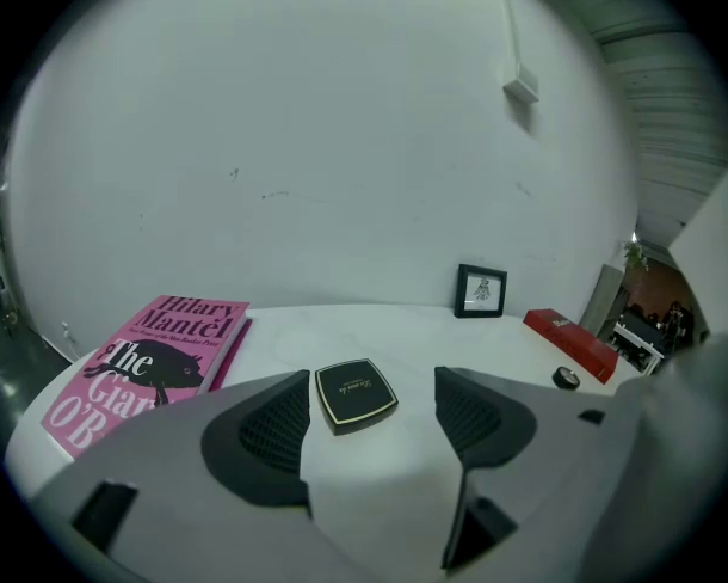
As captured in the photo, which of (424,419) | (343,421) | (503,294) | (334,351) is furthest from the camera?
(503,294)

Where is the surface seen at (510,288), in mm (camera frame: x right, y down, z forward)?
(395, -5, 407)

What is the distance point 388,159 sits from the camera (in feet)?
0.843

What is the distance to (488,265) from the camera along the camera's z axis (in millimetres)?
368

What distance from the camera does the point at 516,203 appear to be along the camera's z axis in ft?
1.031

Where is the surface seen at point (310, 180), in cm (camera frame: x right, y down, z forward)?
(-8.7, -17.7, 25.6)

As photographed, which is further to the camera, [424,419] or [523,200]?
[523,200]

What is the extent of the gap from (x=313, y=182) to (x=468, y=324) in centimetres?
39.4

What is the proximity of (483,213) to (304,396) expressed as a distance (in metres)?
0.425

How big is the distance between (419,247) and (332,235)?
0.164 metres

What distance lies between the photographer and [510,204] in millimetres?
314

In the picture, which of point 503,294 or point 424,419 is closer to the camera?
point 424,419

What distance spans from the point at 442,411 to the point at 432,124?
39.8cm

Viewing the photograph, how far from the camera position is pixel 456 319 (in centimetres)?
35.0

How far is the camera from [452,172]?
27.6cm

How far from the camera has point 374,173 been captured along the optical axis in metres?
0.265

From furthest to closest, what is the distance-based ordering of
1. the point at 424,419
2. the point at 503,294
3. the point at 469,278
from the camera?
the point at 503,294, the point at 469,278, the point at 424,419

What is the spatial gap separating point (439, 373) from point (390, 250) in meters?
0.267

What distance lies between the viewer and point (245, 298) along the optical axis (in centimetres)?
31.5

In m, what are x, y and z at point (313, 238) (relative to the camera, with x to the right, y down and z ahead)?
(-0.087, -0.090, 0.294)

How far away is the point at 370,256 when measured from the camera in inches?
12.67

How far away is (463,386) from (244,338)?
0.251 metres

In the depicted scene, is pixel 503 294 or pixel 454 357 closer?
pixel 454 357
